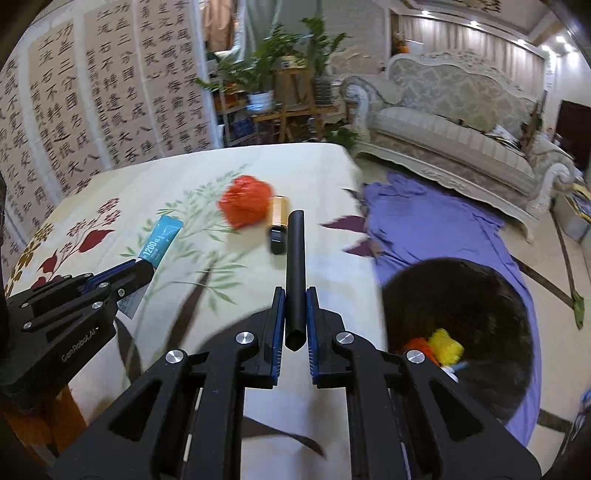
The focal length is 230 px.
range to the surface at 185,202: 12.1in
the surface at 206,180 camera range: 13.9in
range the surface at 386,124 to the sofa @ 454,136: 19.4in
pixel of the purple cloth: 424,225
